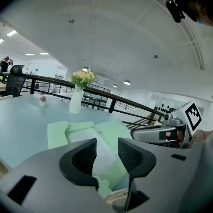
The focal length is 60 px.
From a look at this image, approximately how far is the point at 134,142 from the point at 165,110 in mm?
5549

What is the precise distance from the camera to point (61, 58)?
2636mm

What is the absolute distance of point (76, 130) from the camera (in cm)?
30.0

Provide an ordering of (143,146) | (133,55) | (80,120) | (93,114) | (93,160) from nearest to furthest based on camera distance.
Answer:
(143,146) < (93,160) < (80,120) < (93,114) < (133,55)

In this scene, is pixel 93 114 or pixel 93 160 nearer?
pixel 93 160

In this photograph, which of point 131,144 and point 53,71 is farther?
point 53,71

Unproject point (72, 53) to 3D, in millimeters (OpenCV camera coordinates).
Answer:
(-1985, -3116, 2760)

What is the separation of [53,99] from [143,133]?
0.917 meters

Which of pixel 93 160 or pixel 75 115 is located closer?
pixel 93 160

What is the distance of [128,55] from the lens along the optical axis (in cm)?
251.0

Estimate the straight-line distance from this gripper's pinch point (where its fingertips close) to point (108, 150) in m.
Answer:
0.202

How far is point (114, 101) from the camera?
1008 mm

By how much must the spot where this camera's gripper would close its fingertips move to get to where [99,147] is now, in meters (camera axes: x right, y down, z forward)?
(-0.040, 0.131, 0.144)

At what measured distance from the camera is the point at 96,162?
0.575ft

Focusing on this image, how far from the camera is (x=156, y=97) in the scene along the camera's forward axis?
154.98 inches

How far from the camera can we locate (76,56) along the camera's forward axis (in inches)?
130.27

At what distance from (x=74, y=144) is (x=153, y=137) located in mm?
159

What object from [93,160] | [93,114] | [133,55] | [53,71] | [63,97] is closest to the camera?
[93,160]

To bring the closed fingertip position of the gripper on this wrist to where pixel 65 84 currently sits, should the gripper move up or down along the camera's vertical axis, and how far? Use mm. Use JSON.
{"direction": "up", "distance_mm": 356}

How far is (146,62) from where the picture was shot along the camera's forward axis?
2342 millimetres

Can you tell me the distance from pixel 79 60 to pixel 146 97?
5462mm

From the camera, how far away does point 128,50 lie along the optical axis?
2222mm

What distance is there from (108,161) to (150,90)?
4.604 meters

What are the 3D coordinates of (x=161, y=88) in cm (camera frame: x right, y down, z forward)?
(324.3, -109.7, 287.7)

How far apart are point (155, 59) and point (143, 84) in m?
2.069

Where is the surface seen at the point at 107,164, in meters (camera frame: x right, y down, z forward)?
(0.003, 0.211, 0.181)

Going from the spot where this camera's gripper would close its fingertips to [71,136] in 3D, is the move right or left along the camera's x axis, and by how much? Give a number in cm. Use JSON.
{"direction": "left", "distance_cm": 17.5}
